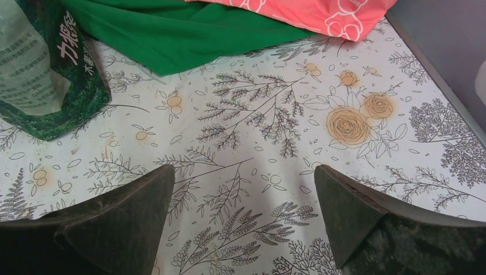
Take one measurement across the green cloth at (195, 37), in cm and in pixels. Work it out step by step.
Physical size ~ 20.5 cm
Edges: (95, 37), (302, 37)
Size in the image = 302 - 95 = 207 px
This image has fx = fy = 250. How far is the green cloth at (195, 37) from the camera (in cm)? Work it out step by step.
Distance from the camera = focal length * physical size / size in the image = 250 * 20.5 / 207 = 24.8 cm
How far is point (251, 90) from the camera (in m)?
0.23
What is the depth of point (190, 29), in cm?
22.2
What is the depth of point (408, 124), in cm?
22.5
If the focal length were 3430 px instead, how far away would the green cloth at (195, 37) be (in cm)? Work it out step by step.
Distance from the camera = focal length * physical size / size in the image = 3430 * 20.5 / 207 = 339.7 cm
